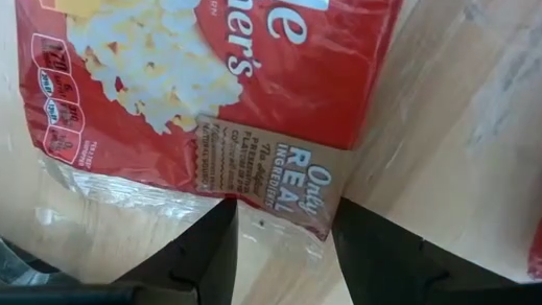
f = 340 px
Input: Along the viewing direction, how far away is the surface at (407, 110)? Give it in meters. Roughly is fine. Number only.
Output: 0.10
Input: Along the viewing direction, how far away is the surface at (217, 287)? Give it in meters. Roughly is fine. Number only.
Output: 0.07
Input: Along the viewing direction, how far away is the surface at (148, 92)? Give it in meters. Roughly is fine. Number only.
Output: 0.09
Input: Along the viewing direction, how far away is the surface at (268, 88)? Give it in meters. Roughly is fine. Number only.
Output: 0.08
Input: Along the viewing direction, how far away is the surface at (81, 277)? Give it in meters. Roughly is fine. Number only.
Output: 0.15
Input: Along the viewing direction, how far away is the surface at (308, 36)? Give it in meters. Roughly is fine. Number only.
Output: 0.08
